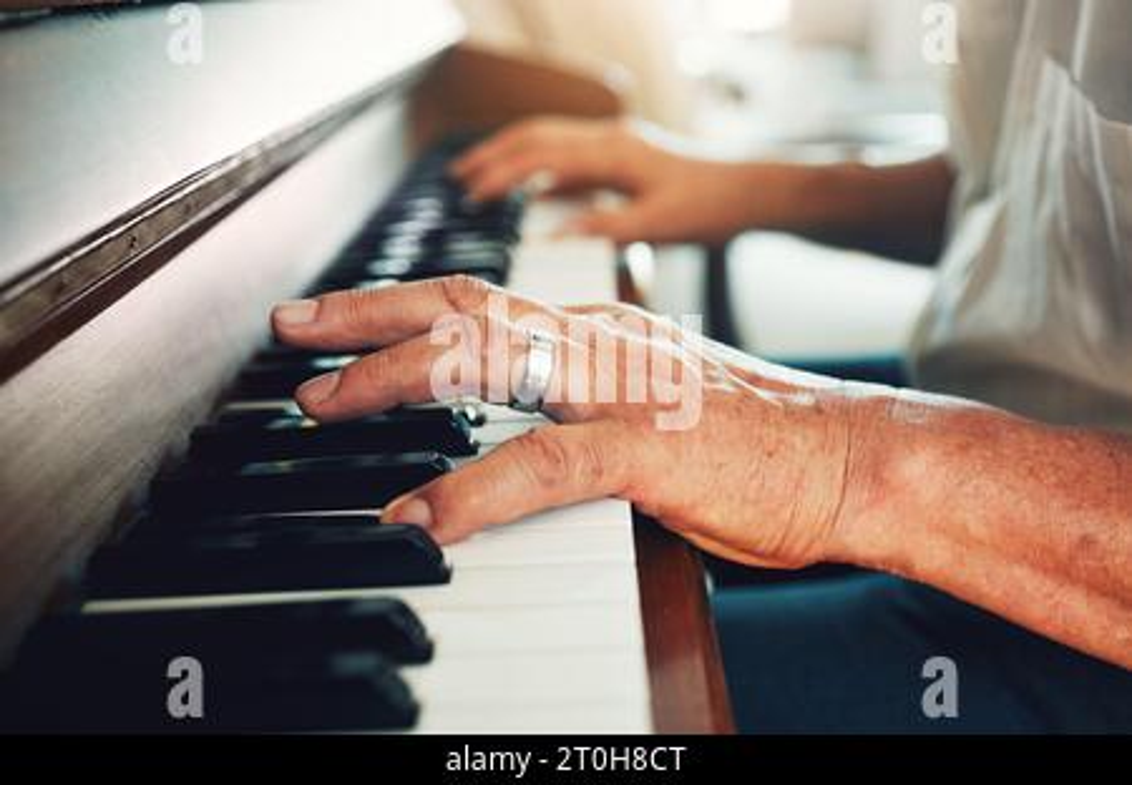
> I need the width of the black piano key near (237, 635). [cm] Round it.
Roughly 1 centimetre.
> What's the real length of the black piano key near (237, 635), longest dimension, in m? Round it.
Roughly 0.09 metres.
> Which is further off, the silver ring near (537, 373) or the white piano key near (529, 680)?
The silver ring.
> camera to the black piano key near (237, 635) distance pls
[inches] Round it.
Roughly 16 inches.
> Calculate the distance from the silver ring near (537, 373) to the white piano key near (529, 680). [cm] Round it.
Roughly 10 centimetres.
